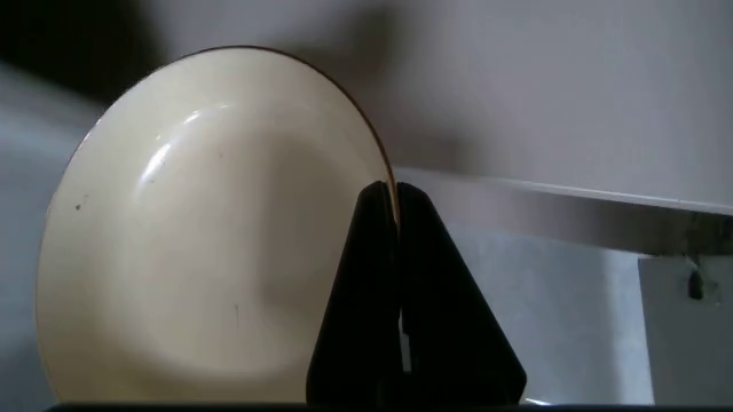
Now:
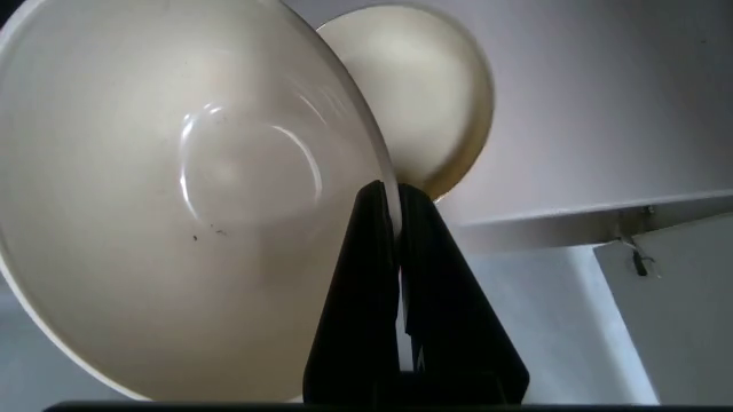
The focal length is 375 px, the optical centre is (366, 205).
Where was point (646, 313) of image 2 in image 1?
[683, 338]
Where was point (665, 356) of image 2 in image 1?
[689, 386]
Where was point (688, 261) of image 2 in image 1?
out of view
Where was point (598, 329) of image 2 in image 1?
[612, 340]
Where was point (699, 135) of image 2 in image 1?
out of view
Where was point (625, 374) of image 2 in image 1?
[625, 390]
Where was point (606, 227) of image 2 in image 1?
[665, 240]
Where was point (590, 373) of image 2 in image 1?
[589, 379]
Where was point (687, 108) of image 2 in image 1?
out of view
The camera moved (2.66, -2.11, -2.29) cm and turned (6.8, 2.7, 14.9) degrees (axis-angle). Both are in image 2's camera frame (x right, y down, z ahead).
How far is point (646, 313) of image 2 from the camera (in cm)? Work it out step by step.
Same point in image 1: (683, 338)
Lens distortion: small
Without the rotation = (683, 338) rotated by (-6.8, -2.7, -14.9) degrees = (693, 298)
Shift in x = 693 − 646 = 47 px
Pixels from centre = 693 − 366 = 327 px
Depth = (focal length × move right − pixels from centre × move ahead) / shift = (375 × 2.66 − 327 × (-2.29)) / 47 = (997.5 − (-748.83)) / 47 = 1746.33 / 47 = 37.2 cm
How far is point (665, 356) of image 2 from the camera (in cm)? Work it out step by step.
Same point in image 1: (689, 386)
Lens distortion: small
Without the rotation = (689, 386) rotated by (-6.8, -2.7, -14.9) degrees = (716, 344)
Shift in x = 716 − 665 = 51 px
Pixels from centre = 716 − 366 = 350 px
Depth = (focal length × move right − pixels from centre × move ahead) / shift = (375 × 2.66 − 350 × (-2.29)) / 51 = (997.5 − (-801.5)) / 51 = 1799 / 51 = 35.3 cm
